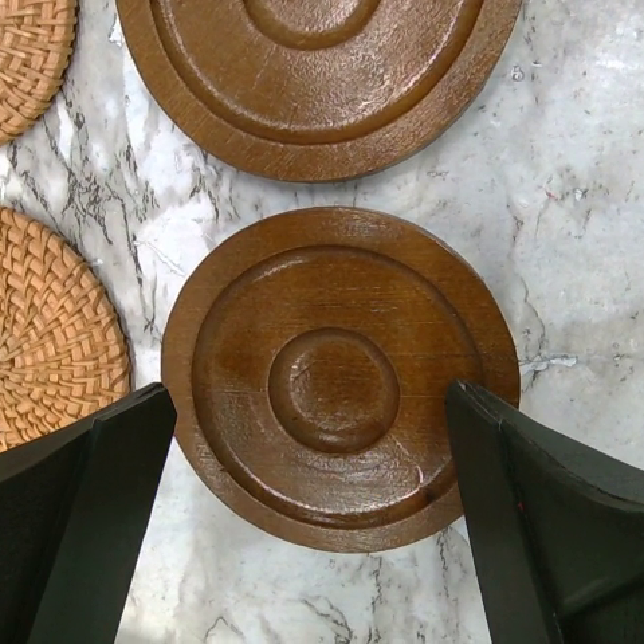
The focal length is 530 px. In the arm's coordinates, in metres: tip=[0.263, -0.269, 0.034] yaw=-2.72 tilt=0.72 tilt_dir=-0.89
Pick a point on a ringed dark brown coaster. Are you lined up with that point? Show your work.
Ringed dark brown coaster: pixel (297, 90)
Going straight down, the gripper lands at: (317, 383)
Gap right in the image ≈ -0.004 m
Gap up in the image ≈ 0.083 m
Image right, in the arm's axes = (cos(yaw), sin(yaw)) = (cos(-2.72), sin(-2.72)) = (-0.912, -0.409)
Image up, in the arm's axes = (-sin(yaw), cos(yaw)) = (0.409, -0.912)
Move = gap right · image right + gap up · image up = -0.004 · (-0.912, -0.409) + 0.083 · (0.409, -0.912) = (0.038, -0.074) m
New position = tip + move = (0.263, -0.269) + (0.038, -0.074) = (0.301, -0.343) m
Distance to move = √(0.038² + (-0.074)²) = 0.083 m
Lined up (within 0.02 m)? 0.083 ≥ 0.02, so no
